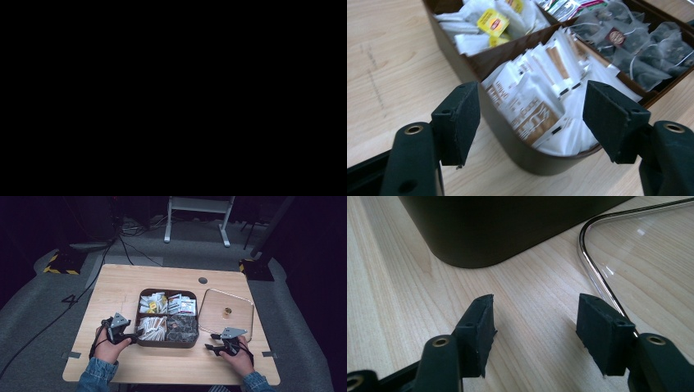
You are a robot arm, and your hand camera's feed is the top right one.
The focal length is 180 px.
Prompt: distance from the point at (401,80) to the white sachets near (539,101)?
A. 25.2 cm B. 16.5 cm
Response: B

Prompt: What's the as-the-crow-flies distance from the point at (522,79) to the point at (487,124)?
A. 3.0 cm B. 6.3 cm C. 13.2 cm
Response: B

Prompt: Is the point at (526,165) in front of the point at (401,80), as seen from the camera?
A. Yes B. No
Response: A

